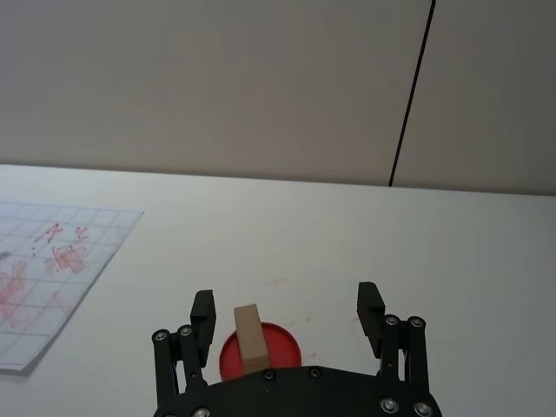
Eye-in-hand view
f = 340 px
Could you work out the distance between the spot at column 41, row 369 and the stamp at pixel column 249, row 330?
Just about 16.6 cm.
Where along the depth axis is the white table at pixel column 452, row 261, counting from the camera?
Looks like 36.7 cm.
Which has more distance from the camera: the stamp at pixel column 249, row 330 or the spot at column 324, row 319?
The farther one is the spot at column 324, row 319.
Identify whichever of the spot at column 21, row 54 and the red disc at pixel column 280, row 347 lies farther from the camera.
the spot at column 21, row 54
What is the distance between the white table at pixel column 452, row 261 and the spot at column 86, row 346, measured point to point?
Straight line: 36.1 cm.
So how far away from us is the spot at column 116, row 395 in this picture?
About 24.7 cm from the camera.
